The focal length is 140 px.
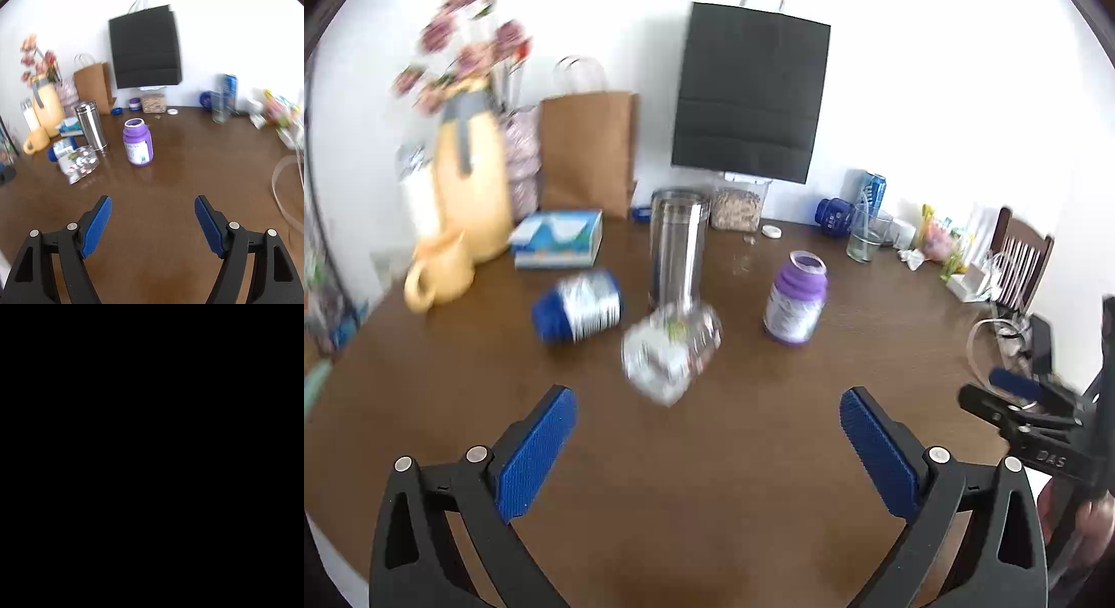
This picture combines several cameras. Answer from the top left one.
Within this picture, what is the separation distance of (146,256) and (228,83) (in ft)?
2.010

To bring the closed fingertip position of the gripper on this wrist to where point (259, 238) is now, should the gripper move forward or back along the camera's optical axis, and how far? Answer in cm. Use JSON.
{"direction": "back", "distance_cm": 7.3}

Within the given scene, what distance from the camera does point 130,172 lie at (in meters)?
0.327

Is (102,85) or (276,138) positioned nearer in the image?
(276,138)

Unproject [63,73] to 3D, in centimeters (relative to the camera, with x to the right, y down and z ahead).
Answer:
(-52.1, -46.5, 63.7)

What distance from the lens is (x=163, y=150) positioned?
0.376 metres

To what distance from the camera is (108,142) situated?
449mm

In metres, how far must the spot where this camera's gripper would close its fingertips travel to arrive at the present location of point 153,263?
0.124

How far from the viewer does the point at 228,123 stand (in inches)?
18.21

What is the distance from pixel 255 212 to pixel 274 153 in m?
0.228

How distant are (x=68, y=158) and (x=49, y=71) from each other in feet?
1.823

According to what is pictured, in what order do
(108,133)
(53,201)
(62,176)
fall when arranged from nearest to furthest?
(53,201)
(62,176)
(108,133)

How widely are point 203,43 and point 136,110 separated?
436 millimetres

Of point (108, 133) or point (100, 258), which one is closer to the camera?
point (100, 258)

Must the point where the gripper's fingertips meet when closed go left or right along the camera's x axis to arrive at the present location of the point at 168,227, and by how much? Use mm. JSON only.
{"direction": "right", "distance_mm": 25}

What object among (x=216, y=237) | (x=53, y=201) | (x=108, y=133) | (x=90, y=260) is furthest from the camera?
(x=108, y=133)

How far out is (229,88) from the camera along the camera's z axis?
1.569 ft

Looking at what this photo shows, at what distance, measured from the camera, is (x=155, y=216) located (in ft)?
0.754

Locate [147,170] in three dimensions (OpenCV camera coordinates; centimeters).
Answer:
(-0.9, 4.3, 32.4)

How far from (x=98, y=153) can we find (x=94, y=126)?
0.081 metres

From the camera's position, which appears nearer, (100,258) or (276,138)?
(100,258)

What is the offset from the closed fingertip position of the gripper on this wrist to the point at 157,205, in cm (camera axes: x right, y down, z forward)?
(0.6, 5.4, 12.0)

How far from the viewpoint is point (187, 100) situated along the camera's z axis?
61.9 cm

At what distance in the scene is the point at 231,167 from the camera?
0.972 ft

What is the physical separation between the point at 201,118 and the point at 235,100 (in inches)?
7.83

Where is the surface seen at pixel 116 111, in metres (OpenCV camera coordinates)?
(-0.166, -0.190, 0.639)

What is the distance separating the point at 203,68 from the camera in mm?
509
